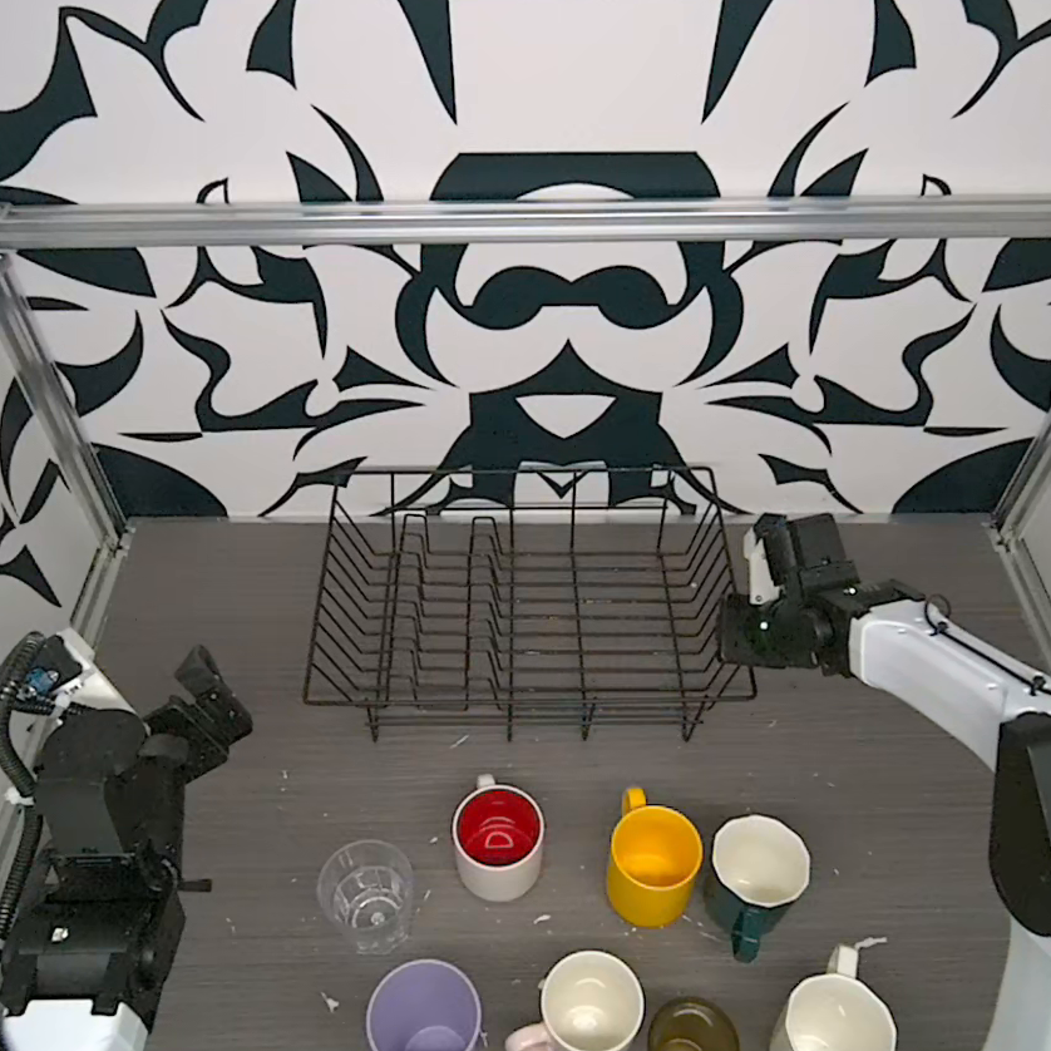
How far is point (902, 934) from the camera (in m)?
0.893
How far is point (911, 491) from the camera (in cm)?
124.9
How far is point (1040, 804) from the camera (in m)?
0.522
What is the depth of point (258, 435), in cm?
118.8
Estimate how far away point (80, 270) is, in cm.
101.6
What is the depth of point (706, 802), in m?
0.988
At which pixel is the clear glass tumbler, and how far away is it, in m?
(365, 892), 0.910 m
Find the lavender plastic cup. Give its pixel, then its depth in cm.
(423, 1024), 83.6 cm
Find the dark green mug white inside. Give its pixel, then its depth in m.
(763, 860), 0.854 m
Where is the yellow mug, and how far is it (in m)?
(655, 857), 0.914 m
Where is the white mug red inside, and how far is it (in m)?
(497, 830), 0.937 m
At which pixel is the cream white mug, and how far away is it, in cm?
(837, 1034), 83.2 cm
